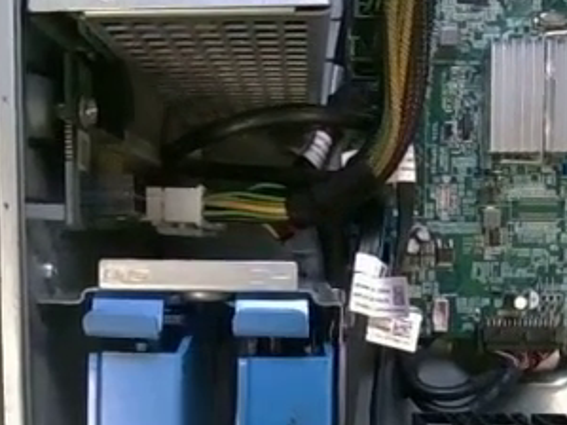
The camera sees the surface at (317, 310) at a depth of 16.6 cm.
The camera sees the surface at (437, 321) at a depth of 29.8 cm.
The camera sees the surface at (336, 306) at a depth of 16.6 cm.
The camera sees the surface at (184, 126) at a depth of 25.4 cm.
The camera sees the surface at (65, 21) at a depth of 16.7 cm.
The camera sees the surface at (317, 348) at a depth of 16.7 cm.
